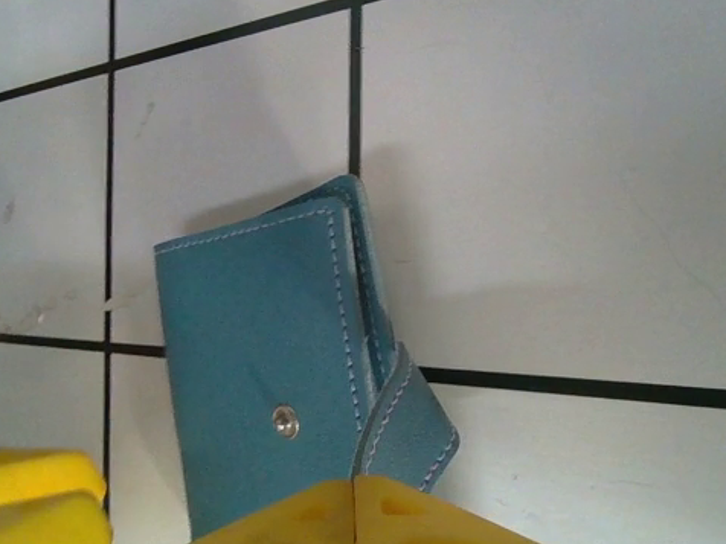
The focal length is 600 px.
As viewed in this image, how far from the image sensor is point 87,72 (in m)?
0.218

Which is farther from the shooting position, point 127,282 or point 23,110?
point 23,110

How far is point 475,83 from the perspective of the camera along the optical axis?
0.148 metres

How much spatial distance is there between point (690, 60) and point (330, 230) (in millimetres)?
82

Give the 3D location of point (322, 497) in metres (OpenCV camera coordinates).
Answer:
(-0.006, 0.031, 0.082)

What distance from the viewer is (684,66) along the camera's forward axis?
127 millimetres

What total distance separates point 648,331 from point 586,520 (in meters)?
0.044

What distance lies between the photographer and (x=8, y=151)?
0.241m

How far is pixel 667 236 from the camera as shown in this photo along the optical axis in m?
0.127

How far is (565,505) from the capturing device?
0.134m

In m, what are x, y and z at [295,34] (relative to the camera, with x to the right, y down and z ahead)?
(-0.020, -0.068, 0.174)

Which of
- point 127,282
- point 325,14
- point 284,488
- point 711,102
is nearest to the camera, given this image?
point 711,102

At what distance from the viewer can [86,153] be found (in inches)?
8.54

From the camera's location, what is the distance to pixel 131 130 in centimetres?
20.6

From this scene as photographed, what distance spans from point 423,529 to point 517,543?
11mm

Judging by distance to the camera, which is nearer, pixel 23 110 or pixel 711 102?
pixel 711 102

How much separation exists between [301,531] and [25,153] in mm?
221

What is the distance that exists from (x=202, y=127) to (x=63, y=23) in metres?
0.087

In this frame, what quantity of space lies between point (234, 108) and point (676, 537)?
6.27 inches

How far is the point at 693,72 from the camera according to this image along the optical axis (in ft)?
0.413

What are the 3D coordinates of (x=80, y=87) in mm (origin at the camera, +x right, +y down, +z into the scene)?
(-105, -68, 220)

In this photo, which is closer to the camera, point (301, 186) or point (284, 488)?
point (284, 488)

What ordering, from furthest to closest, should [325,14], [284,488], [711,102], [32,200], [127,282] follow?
[32,200] → [127,282] → [325,14] → [284,488] → [711,102]
